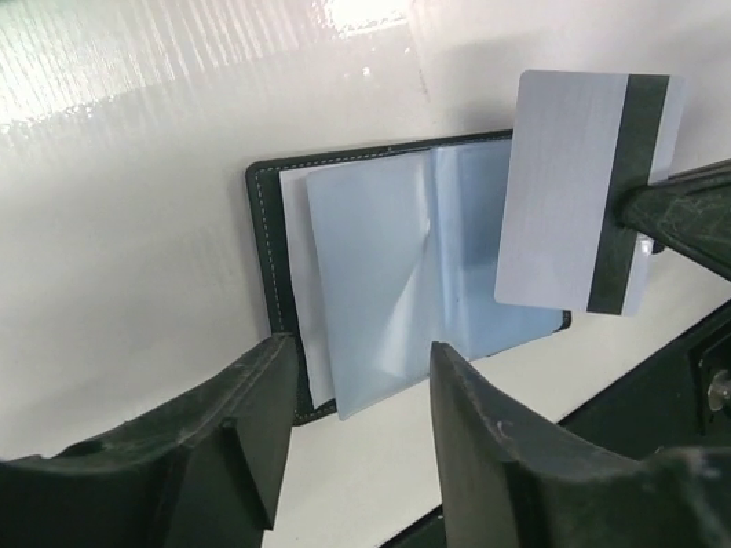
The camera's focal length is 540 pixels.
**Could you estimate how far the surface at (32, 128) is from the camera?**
roughly 16 cm

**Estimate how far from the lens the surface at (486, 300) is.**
roughly 25 cm

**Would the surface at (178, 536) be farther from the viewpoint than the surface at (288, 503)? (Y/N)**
N

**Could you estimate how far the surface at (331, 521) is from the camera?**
roughly 23 cm

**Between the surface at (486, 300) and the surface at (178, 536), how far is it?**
roughly 20 cm

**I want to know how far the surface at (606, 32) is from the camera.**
roughly 26 cm

